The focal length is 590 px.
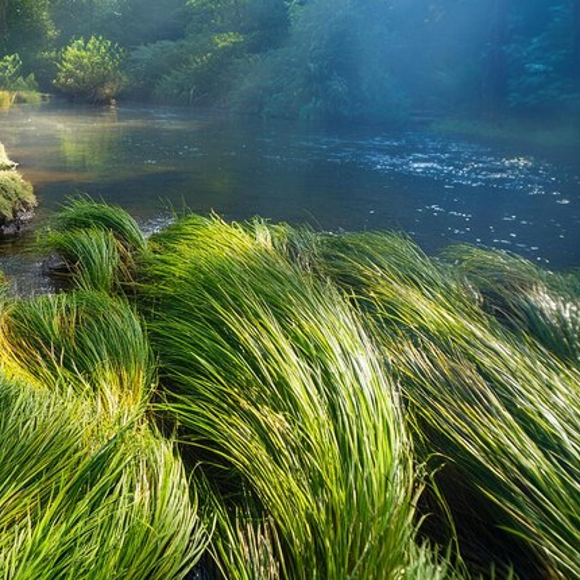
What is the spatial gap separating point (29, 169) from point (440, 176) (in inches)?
217

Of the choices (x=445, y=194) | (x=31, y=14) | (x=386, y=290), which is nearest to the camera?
(x=386, y=290)

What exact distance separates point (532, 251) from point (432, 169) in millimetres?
4071

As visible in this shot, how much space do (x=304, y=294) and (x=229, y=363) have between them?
0.51 meters

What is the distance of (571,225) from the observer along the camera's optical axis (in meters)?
5.63

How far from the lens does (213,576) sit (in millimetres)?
1530

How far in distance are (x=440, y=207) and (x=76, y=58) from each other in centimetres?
1700

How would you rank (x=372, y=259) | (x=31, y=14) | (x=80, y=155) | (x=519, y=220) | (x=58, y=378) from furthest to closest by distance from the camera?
(x=31, y=14)
(x=80, y=155)
(x=519, y=220)
(x=372, y=259)
(x=58, y=378)

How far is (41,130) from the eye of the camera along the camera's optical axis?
11828 millimetres

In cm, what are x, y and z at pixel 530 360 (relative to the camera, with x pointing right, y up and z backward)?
(73, -21, -178)

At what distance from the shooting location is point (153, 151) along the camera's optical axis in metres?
9.57

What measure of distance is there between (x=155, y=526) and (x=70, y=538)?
0.21 meters

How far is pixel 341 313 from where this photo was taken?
2.18 meters

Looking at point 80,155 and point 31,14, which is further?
point 31,14

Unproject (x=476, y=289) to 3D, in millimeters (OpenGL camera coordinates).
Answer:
(943, 5, -2934)

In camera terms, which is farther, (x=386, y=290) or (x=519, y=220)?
(x=519, y=220)

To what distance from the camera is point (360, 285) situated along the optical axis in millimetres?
3070

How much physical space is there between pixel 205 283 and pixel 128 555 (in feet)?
5.27

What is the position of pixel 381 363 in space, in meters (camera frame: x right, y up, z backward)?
(0.31, -0.25, -2.02)

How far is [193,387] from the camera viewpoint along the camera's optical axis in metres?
2.19

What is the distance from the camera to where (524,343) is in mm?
2071

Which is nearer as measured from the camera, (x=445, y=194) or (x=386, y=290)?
(x=386, y=290)

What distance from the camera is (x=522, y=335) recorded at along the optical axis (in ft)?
7.21
